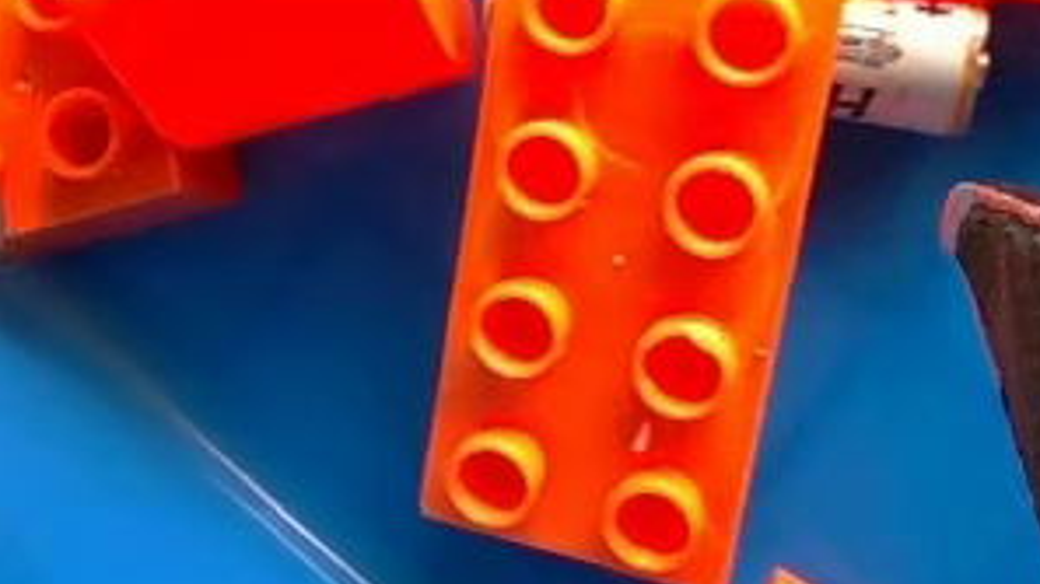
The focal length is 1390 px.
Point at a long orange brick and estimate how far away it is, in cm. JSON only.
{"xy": [618, 243], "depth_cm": 12.9}
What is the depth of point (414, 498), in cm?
15.0
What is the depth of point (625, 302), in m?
0.129
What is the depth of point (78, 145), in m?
0.150
